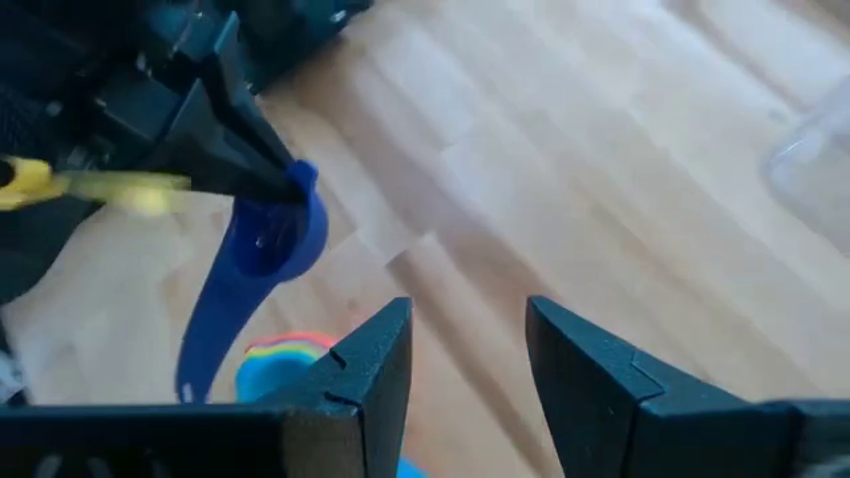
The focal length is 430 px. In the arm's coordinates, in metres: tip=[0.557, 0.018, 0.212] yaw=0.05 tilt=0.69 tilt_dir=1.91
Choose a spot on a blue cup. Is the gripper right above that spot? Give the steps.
Blue cup: at (271, 246)
Where the gripper would land: (515, 352)
Offset right in the picture ≈ -0.100 m
Offset up in the picture ≈ 0.042 m
Picture right, in the arm's axes = (cos(yaw), sin(yaw)) = (cos(0.05), sin(0.05)) = (0.999, 0.050)
Picture up, in the arm's axes = (-sin(yaw), cos(yaw)) = (-0.050, 0.999)
Move = offset right × picture right + offset up × picture up = -0.100 × (0.999, 0.050) + 0.042 × (-0.050, 0.999) = (-0.102, 0.037) m
Target = tip + move = (0.557, 0.018) + (-0.102, 0.037) = (0.455, 0.055) m
Distance to move = √((-0.102)² + 0.037²) = 0.109 m
Lined up (within 0.02 m)? 0.109 ≥ 0.02, so no
